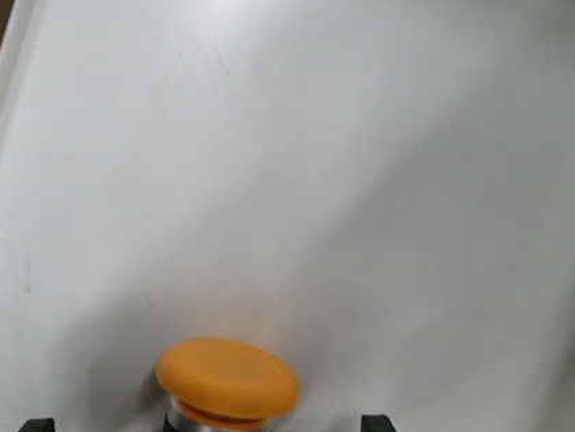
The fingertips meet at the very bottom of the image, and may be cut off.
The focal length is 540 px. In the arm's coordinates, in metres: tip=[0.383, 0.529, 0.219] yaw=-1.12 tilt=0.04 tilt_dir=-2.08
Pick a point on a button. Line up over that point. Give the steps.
Button: at (220, 417)
Going straight down, the gripper lands at: (208, 427)
Offset right in the picture ≈ 0.004 m
Offset up in the picture ≈ 0.018 m
Picture right, in the arm's axes = (cos(yaw), sin(yaw)) = (cos(-1.12), sin(-1.12)) = (0.436, -0.900)
Picture up, in the arm's axes = (-sin(yaw), cos(yaw)) = (0.900, 0.436)
Move = offset right × picture right + offset up × picture up = 0.004 × (0.436, -0.900) + 0.018 × (0.900, 0.436) = (0.018, 0.004) m
New position = tip + move = (0.383, 0.529) + (0.018, 0.004) = (0.401, 0.533) m
Length of the move = √(0.018² + 0.004²) = 0.018 m
Lined up before the move (within 0.02 m)? 0.018 < 0.02, so yes
